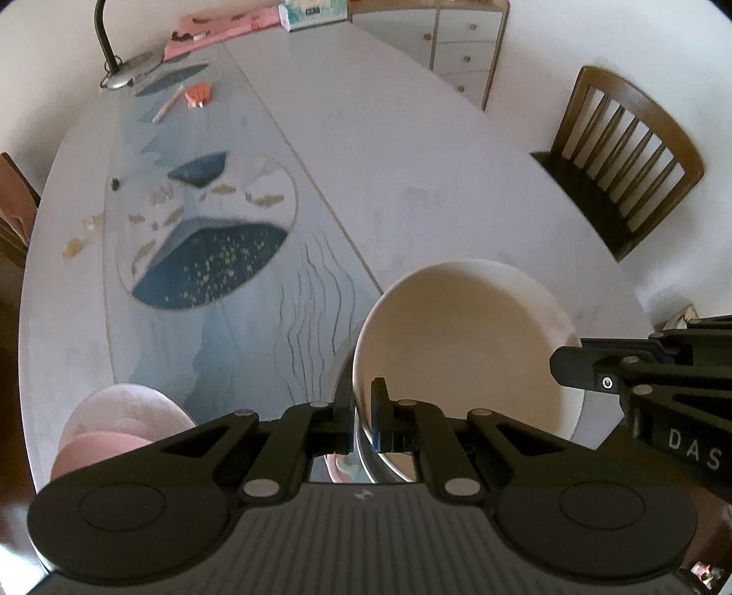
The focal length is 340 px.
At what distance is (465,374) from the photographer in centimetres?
17.3

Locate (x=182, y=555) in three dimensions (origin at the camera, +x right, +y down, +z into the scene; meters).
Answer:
(-0.028, 0.039, 0.037)

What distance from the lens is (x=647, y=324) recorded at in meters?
0.31

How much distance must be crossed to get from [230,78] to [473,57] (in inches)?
35.16

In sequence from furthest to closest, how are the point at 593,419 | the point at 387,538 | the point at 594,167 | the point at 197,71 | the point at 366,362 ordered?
the point at 594,167 > the point at 197,71 > the point at 593,419 > the point at 366,362 > the point at 387,538

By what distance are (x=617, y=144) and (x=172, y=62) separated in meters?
1.28

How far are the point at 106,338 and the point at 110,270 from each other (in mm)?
95

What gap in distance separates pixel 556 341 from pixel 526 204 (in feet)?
0.94

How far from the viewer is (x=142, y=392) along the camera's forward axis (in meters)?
0.25

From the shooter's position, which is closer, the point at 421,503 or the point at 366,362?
the point at 421,503

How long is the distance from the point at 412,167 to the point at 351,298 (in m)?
0.20

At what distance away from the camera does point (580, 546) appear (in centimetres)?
3.6

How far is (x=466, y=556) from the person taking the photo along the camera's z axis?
4.0 centimetres

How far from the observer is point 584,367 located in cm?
13.0

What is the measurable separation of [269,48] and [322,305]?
67.2 cm

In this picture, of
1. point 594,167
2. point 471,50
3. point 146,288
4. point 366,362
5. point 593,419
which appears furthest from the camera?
point 471,50

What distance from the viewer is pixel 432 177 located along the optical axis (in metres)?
0.40

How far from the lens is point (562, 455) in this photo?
62mm

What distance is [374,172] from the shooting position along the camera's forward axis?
401 mm

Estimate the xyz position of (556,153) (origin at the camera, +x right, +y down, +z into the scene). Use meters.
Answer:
(0.634, -0.494, 0.913)

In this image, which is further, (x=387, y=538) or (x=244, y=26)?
(x=244, y=26)

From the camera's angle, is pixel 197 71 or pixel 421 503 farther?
pixel 197 71

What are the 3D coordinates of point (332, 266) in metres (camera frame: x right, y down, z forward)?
(-0.030, -0.038, 0.343)
